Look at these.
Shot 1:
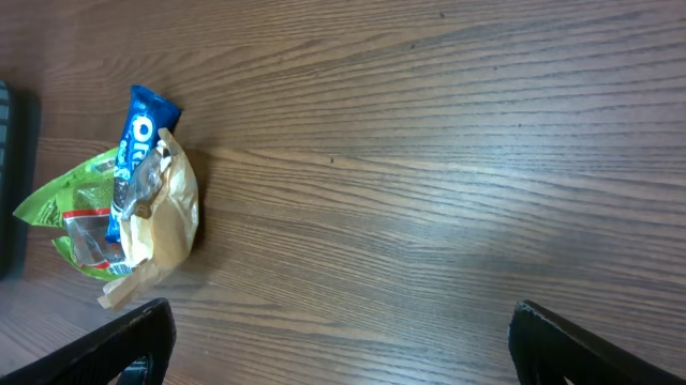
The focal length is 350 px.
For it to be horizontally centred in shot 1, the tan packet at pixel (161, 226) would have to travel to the right.
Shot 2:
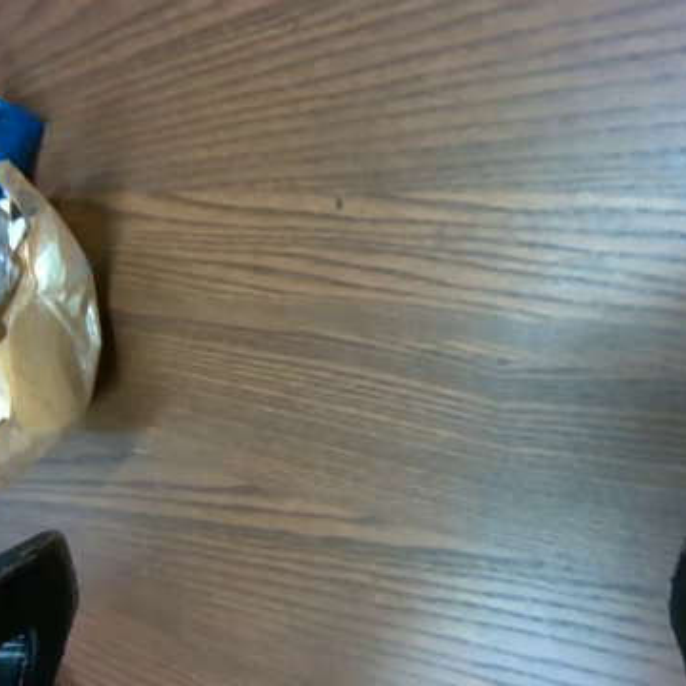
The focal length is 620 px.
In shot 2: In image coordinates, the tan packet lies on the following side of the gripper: left.
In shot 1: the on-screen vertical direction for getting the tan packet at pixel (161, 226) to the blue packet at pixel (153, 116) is up
